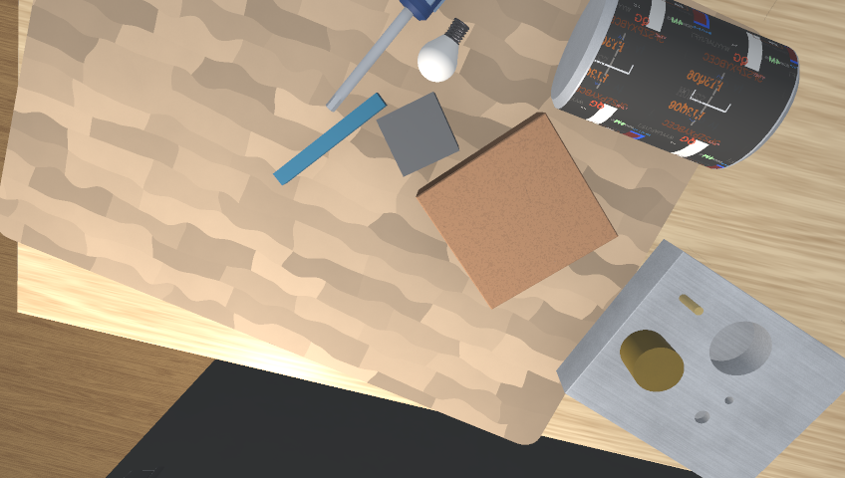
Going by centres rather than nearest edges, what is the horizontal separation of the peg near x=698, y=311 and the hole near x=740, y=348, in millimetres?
56
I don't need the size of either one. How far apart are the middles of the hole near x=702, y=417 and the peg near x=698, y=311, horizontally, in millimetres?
93
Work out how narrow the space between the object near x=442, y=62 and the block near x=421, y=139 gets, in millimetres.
7
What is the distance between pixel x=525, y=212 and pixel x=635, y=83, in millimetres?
99
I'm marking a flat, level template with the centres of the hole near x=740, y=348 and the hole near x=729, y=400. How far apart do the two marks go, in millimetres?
40
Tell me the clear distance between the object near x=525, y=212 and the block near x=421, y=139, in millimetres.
10
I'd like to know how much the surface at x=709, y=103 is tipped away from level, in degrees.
14
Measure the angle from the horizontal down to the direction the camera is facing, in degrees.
74
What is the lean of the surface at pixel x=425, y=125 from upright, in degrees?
90
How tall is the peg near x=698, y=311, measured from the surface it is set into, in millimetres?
22
